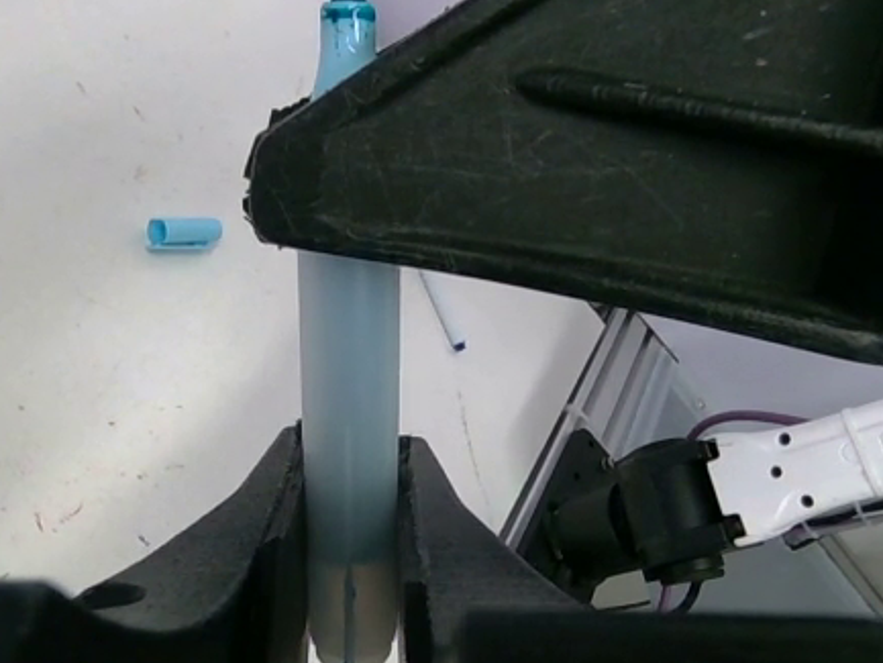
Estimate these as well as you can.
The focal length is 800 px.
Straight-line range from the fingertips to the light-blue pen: 5.2 cm.
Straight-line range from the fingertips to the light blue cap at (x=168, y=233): 34.9 cm.
